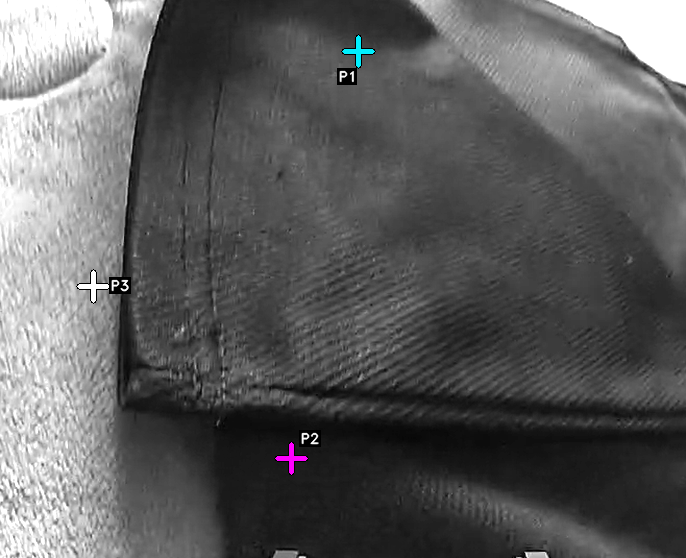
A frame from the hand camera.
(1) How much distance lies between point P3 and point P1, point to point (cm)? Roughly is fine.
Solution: Roughly 10 cm.
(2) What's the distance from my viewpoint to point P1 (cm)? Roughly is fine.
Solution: Roughly 19 cm.
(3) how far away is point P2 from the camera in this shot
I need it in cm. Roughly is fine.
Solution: Roughly 13 cm.
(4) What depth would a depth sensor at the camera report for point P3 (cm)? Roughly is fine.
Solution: Roughly 14 cm.
